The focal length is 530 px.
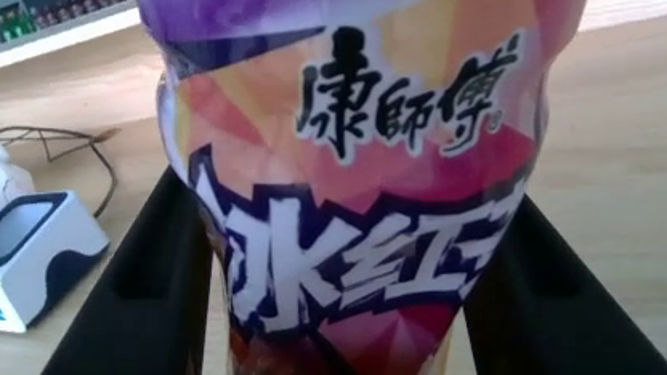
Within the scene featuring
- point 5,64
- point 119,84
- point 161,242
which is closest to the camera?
point 161,242

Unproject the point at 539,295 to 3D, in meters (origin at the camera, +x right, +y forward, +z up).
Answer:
(0.032, 0.086, -0.017)

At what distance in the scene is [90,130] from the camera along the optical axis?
82.0cm

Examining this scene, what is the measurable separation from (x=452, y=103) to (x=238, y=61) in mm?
26

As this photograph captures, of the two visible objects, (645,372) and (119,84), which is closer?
(645,372)

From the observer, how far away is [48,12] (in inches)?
94.42

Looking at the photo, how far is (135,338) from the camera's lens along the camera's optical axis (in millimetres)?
73

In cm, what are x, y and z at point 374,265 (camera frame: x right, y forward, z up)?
(0.5, 7.4, -1.1)

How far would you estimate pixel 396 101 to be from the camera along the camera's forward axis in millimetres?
62

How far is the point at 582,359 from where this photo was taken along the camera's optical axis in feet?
0.24

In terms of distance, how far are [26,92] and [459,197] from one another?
0.92m

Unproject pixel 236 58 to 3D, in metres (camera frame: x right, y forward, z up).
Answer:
(-0.012, 0.061, 0.015)

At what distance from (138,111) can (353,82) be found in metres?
0.78

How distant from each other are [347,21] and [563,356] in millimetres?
54

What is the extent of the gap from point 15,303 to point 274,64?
42.1cm

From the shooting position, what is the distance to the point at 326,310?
0.253 feet

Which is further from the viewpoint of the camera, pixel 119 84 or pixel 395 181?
pixel 119 84

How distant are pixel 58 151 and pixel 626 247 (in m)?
0.78

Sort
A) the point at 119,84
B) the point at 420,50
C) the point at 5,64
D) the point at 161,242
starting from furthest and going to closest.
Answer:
the point at 119,84 > the point at 5,64 > the point at 161,242 > the point at 420,50

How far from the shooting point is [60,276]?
429 mm

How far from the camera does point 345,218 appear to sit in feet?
0.23

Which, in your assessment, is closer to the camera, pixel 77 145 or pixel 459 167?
pixel 459 167

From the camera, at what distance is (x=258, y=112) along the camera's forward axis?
0.209 feet
